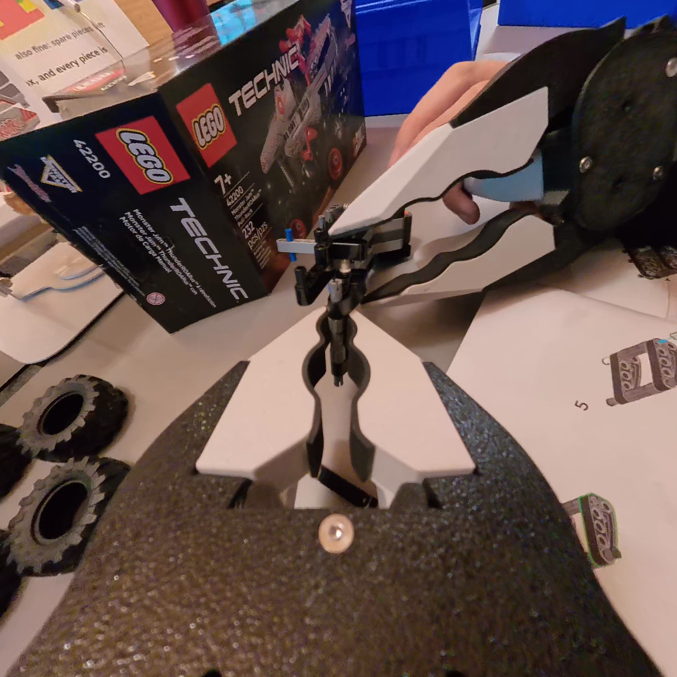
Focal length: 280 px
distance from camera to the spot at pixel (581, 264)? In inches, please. Around 7.9 in.
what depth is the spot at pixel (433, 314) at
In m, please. Around 0.204 m.
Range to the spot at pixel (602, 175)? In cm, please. Around 13.0 cm.
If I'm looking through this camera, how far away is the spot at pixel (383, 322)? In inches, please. Around 8.2 in.
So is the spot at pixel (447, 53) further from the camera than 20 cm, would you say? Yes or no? Yes.
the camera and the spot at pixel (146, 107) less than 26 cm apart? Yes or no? Yes.
